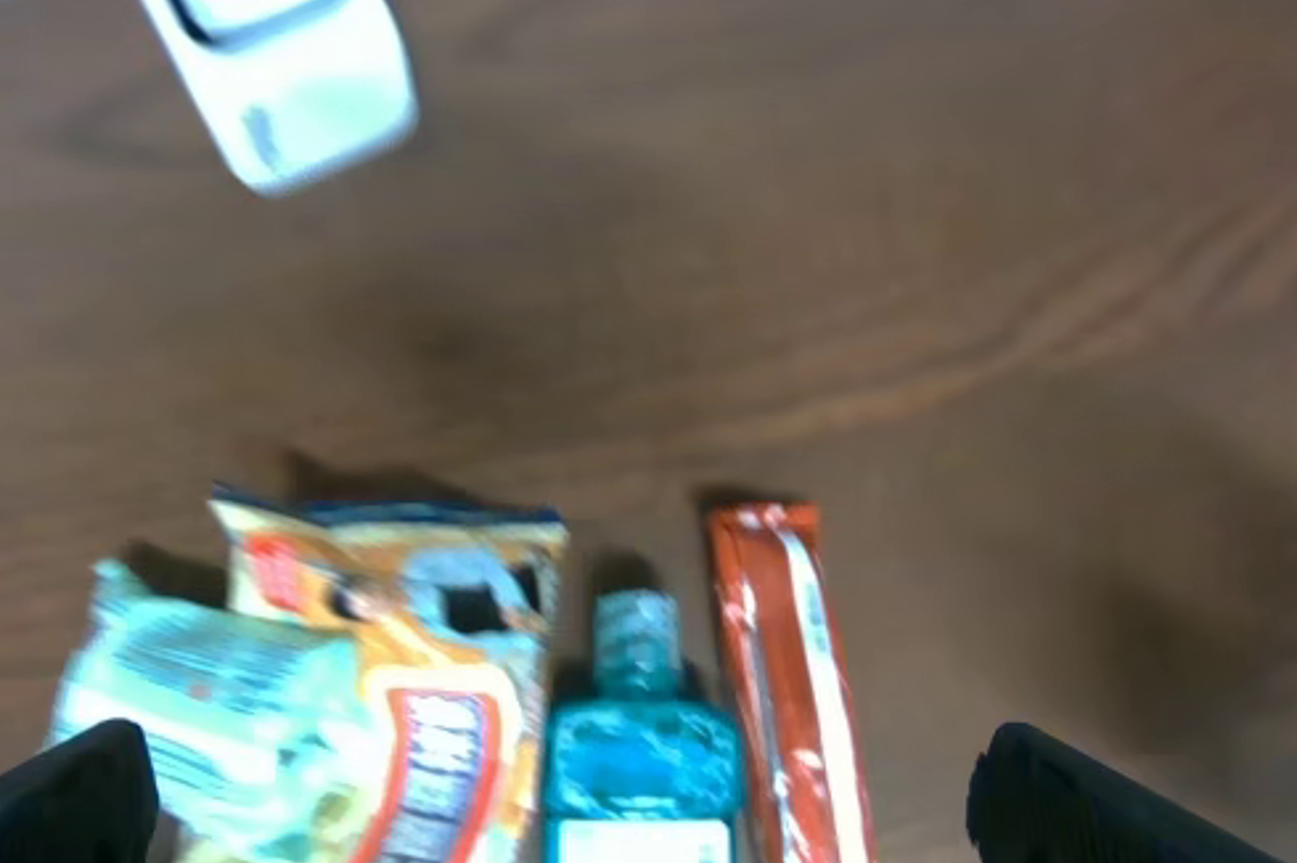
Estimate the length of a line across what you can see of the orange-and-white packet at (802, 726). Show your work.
Physical size: about 4.0 cm
Endpoints: (747, 738), (851, 717)
Size in the image = sqrt((851 - 747)^2 + (738 - 717)^2) = 106 px
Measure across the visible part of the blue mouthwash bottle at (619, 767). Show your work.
Physical size: about 6.7 cm
Endpoints: (549, 767), (739, 767)
Size in the image = 739 - 549 = 190 px
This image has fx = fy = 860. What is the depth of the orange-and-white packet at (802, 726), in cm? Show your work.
Distance from the camera = focal length * physical size / size in the image = 860 * 4.0 / 106 = 32.5 cm
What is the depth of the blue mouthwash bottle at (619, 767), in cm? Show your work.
Distance from the camera = focal length * physical size / size in the image = 860 * 6.7 / 190 = 30.3 cm
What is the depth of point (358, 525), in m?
0.31
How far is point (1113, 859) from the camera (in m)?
0.07
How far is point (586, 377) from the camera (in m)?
0.37
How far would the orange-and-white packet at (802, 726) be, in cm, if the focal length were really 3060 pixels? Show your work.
Distance from the camera = focal length * physical size / size in the image = 3060 * 4.0 / 106 = 115.5 cm
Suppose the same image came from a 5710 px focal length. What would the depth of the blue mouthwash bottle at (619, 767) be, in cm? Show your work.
Distance from the camera = focal length * physical size / size in the image = 5710 * 6.7 / 190 = 201.4 cm
